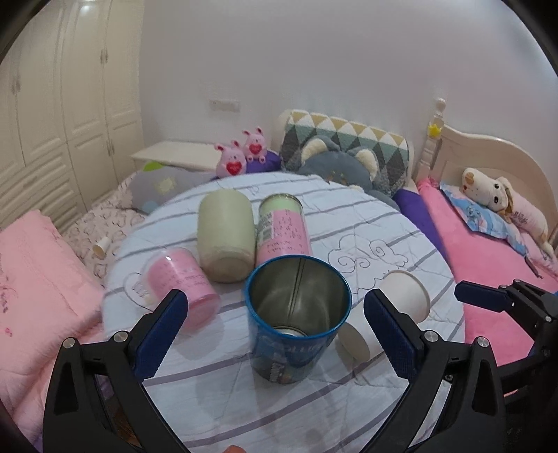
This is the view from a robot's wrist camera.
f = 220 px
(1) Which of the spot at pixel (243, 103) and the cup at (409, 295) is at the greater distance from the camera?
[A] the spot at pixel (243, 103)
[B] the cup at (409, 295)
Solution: [A] the spot at pixel (243, 103)
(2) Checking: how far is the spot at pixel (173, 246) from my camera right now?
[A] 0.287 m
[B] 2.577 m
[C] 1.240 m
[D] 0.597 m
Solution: [A] 0.287 m
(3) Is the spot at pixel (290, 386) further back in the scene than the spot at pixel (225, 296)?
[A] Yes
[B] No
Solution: [B] No
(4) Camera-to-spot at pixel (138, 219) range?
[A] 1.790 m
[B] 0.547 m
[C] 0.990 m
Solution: [C] 0.990 m
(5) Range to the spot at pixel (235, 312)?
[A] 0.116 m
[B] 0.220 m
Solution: [B] 0.220 m
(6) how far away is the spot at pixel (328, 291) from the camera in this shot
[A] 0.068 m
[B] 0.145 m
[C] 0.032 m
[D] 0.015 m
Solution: [B] 0.145 m
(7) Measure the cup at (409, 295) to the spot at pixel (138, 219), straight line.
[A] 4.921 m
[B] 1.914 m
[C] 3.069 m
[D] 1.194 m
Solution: [D] 1.194 m
